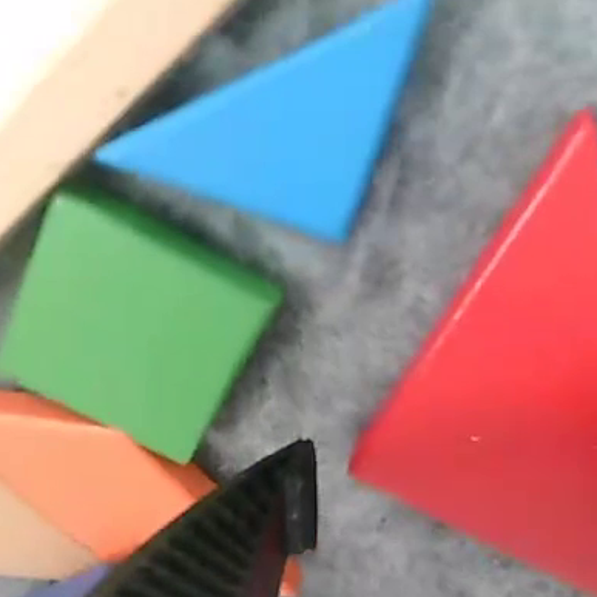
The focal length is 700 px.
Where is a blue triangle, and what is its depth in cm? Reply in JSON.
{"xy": [281, 128], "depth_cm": 9.3}
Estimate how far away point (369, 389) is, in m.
0.12
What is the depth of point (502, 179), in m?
0.11
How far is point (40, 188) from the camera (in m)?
0.10
